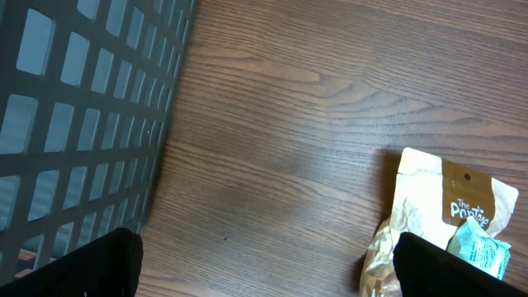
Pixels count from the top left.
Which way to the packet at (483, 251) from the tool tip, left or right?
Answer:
right
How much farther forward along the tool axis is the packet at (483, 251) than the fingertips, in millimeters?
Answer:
102
